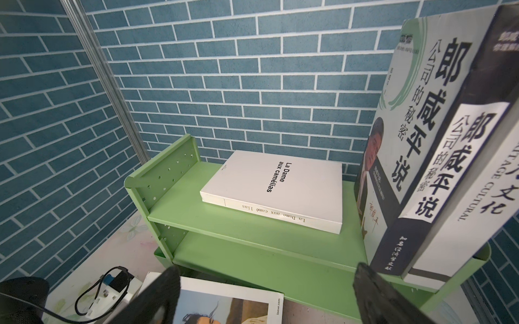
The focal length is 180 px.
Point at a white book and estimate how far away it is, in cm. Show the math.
Pixel: (275, 190)
Edges: (219, 169), (341, 199)
Size in pixels = √((341 - 219)² + (199 - 169)²) = 126 px
True size ≈ 26.7 cm
Distance = focal length × true size / size in pixels = 180 × 26.7 / 126 = 38.1 cm
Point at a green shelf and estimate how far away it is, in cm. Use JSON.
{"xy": [253, 260], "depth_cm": 44.3}
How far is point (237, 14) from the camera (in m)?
0.457
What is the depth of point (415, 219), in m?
0.201
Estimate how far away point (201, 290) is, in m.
0.401
